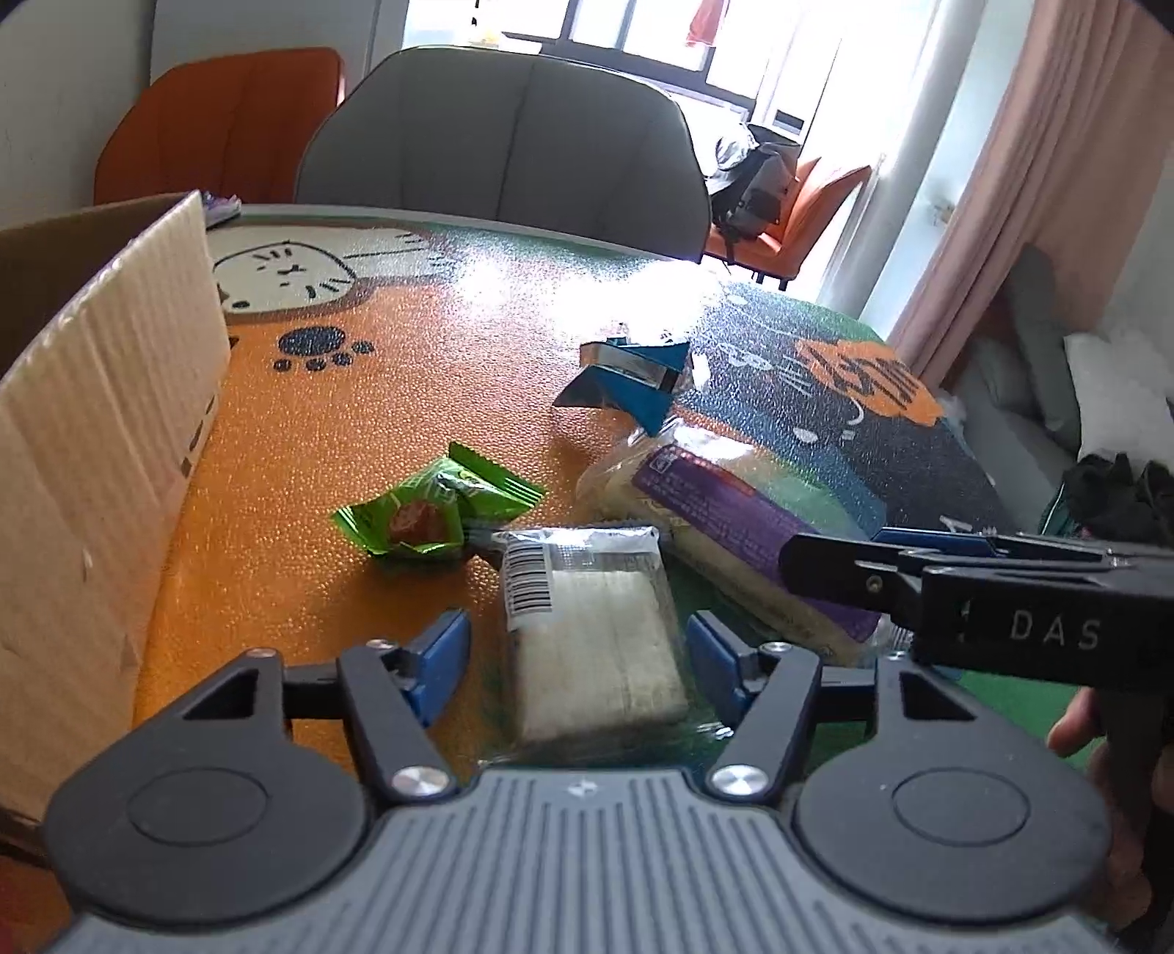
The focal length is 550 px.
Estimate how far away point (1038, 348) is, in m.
1.323
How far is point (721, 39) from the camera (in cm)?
213.9
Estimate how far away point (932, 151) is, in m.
1.208
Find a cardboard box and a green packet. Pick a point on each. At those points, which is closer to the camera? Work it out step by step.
Cardboard box: pixel (128, 435), depth ≈ 11.2 cm
Green packet: pixel (422, 518), depth ≈ 16.4 cm
Compare the depths: 11.2 < 16.4
Closer: cardboard box
